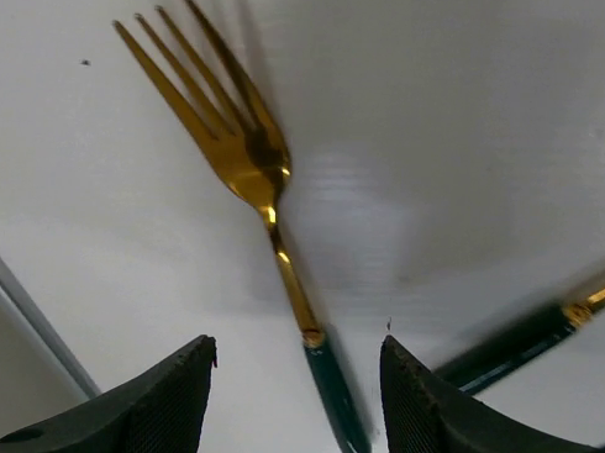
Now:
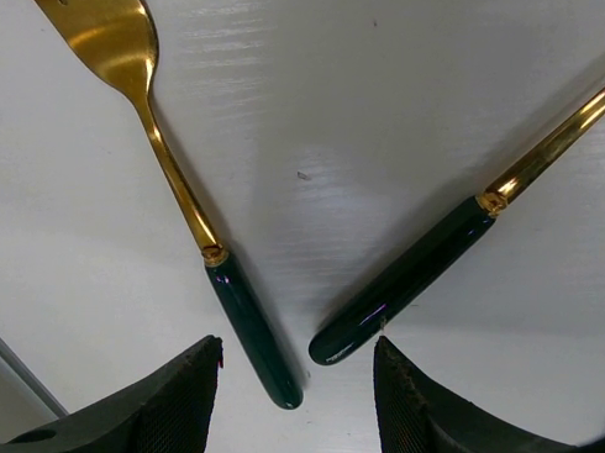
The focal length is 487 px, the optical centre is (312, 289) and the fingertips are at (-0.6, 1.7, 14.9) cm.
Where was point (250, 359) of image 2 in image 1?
[330, 421]
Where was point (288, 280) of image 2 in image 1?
[374, 360]
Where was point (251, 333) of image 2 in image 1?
[336, 402]
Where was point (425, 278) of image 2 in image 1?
[504, 368]
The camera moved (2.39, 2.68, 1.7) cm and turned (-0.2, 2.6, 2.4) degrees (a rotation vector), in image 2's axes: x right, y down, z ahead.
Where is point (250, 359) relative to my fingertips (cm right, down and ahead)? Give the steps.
Same point in image 1: (330, 421)
Lens distortion: small
Without the rotation = (330, 421) rotated by (0.2, -2.6, -2.4) degrees = (313, 419)
Parallax in x = 313 − 250 = 63 px
Pixels from centre = 313 − 312 = 1 px
Depth = (focal length × move right − pixels from centre × move ahead) ÷ parallax = (487 × 2.39 − 1 × 1.7) ÷ 63 = (1163.93 − 1.7) ÷ 63 = 1162.23 ÷ 63 = 18.4 cm
Right of the camera = (x − centre x) × depth ÷ focal length = (250 − 312) × 18.4 ÷ 487 = -2.3 cm
Down from the camera = (y − centre y) × depth ÷ focal length = (359 − 289) × 18.4 ÷ 487 = 2.6 cm
From the fingertips = (right, down, depth) − fingertips = (-2.3, 2.6, 18.4) − (-0.6, 1.7, 14.9) = (-1.7, 0.9, 3.5) cm
If I closed now, would that point be between the fingertips? no
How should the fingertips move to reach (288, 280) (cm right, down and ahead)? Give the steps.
Same point in image 1: (374, 360)
Lens distortion: small
Without the rotation = (374, 360) rotated by (0.2, -2.6, -2.4) degrees = (354, 356)
Parallax in y = 356 − 280 = 76 px
Pixels from centre = 356 − 289 = 67 px
Depth = (focal length × move down − pixels from centre × move ahead) ÷ parallax = (487 × 2.68 − 67 × 1.7) ÷ 76 = (1305.16 − 113.9) ÷ 76 = 1191.26 ÷ 76 = 15.7 cm
Right of the camera = (x − centre x) × depth ÷ focal length = (288 − 312) × 15.7 ÷ 487 = -0.8 cm
Down from the camera = (y − centre y) × depth ÷ focal length = (280 − 289) × 15.7 ÷ 487 = -0.3 cm
From the fingertips = (right, down, depth) − fingertips = (-0.8, -0.3, 15.7) − (-0.6, 1.7, 14.9) = (-0.2, -2.0, 0.8) cm
If I closed now, would that point be between the fingertips? no
